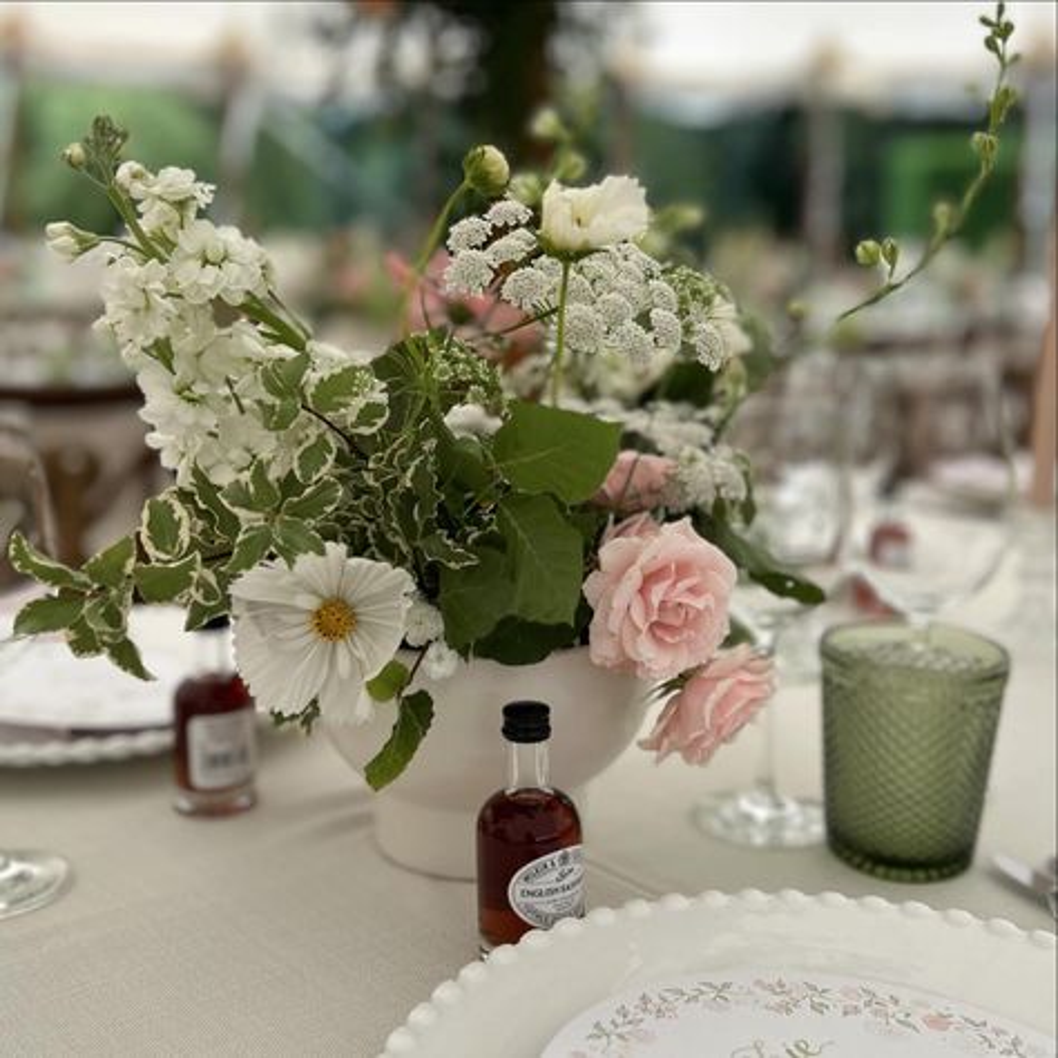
width check, the textured green glass tumbler vs 2.9 centimetres: is it wider
yes
How much jaw opening does the small brown glass bottle @ <527, 840> require?
3.8 centimetres
I'd like the real length of the textured green glass tumbler, please.
10.9 centimetres
